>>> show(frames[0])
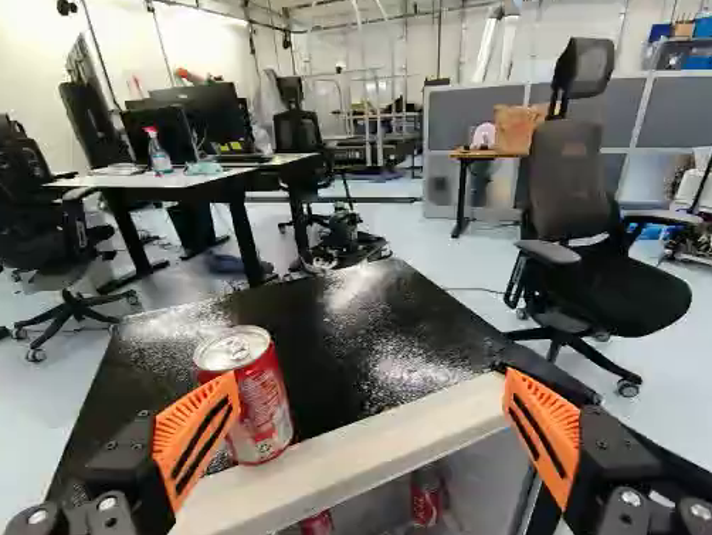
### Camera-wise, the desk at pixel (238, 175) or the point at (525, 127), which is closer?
The closer one is the desk at pixel (238, 175).

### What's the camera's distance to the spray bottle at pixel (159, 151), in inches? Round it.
It's 78in away.

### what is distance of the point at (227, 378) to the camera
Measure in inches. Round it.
I'd estimate 7in.

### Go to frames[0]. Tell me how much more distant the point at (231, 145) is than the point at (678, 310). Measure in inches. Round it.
Close to 47in.

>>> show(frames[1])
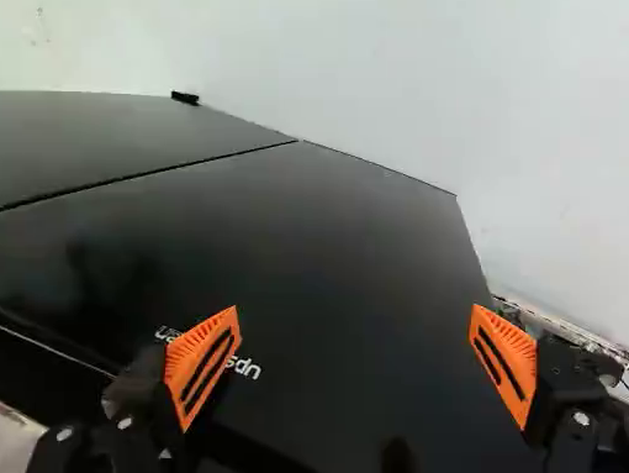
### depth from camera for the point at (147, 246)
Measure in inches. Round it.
It's 11in away.

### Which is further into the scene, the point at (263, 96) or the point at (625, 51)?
The point at (263, 96), by depth.

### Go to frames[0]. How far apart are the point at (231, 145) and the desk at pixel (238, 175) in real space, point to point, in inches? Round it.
Best guess: 19in.

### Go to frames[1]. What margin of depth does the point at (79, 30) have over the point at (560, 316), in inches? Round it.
Something like 9in.

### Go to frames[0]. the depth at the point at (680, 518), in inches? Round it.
The camera is 3in from the point at (680, 518).

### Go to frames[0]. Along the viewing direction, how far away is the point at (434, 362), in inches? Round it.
It's roughly 14in from the lens.

